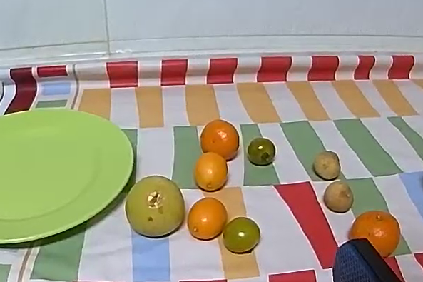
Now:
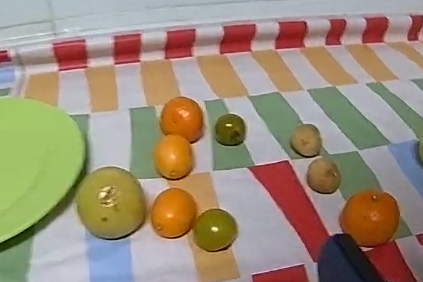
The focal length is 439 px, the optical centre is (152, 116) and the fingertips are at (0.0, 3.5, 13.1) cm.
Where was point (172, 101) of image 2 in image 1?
[212, 123]
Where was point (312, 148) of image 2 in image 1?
[331, 173]
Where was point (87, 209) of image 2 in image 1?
[135, 210]
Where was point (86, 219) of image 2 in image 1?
[133, 219]
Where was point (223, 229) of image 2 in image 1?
[248, 235]
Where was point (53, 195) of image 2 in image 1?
[104, 197]
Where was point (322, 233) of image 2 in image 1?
[332, 245]
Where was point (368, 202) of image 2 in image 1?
[373, 220]
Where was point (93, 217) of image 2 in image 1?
[140, 217]
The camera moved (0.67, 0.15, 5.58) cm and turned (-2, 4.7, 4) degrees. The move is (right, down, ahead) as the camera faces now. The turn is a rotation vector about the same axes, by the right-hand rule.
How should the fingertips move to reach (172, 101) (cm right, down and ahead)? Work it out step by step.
In image 1: (212, 123)
Lens distortion: small
With the camera's turn undone = (212, 123) rotated by (2, -4.7, -4) degrees = (175, 105)
Shift in y = 105 - 101 = 4 px, too small to triangulate
Depth ≈ 38.8 cm
Right of the camera = (x - centre x) · depth / focal length = (172 - 152) · 38.8 / 439 = 1.8 cm
Down from the camera = (y - centre y) · depth / focal length = (101 - 116) · 38.8 / 439 = -1.3 cm
Offset = (right, down, depth) - fingertips = (1.8, -1.3, 38.8) - (0.0, 3.5, 13.1) = (1.8, -4.8, 25.7) cm
Would the fingertips close on that exact spot? no
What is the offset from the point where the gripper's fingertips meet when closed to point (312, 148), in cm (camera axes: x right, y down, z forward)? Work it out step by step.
In image 1: (331, 173)
Lens distortion: too large to triangulate
Depth ≈ 35.7 cm
Right of the camera ≈ 13.6 cm
Down from the camera ≈ 2.8 cm
Offset = (right, down, depth) - fingertips = (13.6, 2.8, 35.7) - (0.0, 3.5, 13.1) = (13.6, -0.7, 22.6) cm
Would the fingertips close on that exact spot? no
